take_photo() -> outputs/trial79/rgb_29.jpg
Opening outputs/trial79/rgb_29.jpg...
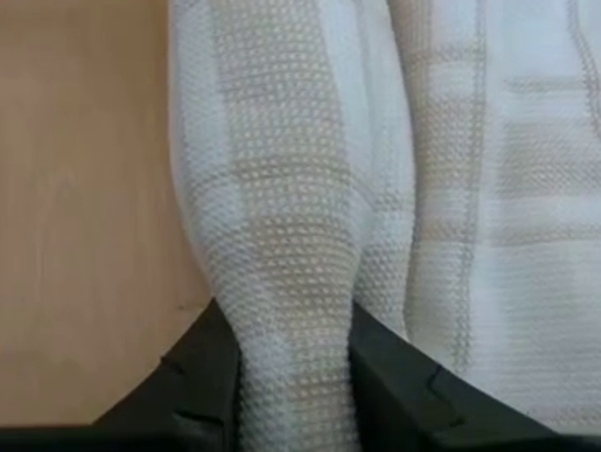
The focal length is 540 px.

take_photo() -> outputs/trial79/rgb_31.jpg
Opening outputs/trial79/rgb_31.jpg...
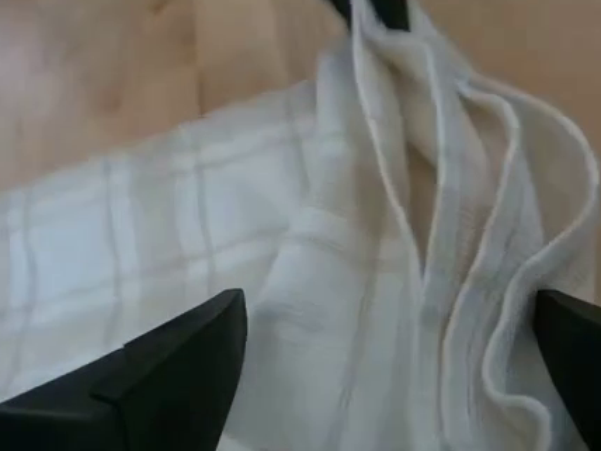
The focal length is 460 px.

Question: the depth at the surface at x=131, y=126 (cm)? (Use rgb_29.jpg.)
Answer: 11.3cm.

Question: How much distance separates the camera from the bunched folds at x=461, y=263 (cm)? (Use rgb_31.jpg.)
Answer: 11.8cm.

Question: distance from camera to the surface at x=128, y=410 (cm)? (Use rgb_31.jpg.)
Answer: 6.2cm.

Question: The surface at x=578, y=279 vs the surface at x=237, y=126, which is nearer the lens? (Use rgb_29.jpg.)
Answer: The surface at x=237, y=126.

